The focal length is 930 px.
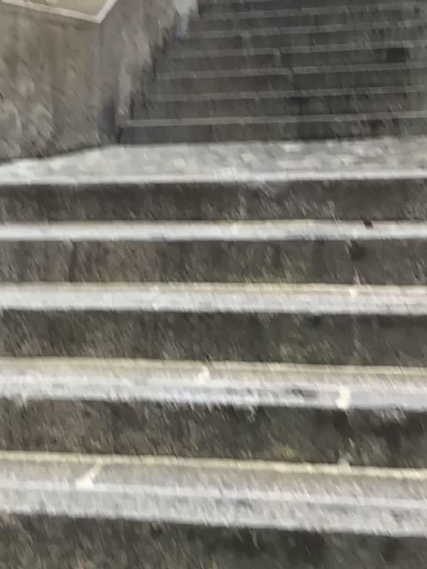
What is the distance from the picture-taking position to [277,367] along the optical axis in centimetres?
251

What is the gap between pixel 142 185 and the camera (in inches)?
130

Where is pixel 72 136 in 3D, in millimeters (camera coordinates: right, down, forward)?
(-709, -741, 4635)

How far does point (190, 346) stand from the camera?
103 inches

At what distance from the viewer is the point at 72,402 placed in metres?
2.43

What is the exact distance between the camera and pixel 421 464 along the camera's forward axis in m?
2.24

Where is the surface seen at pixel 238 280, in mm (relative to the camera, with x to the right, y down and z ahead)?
(75, -12, 2823)

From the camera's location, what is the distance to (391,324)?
2575mm

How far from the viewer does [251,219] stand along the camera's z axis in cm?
305

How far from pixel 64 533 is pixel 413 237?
54.1 inches

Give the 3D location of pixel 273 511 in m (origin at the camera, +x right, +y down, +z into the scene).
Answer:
(0.13, 0.50, 2.12)

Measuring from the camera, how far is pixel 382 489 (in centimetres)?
218

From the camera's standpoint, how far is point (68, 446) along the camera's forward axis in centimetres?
243
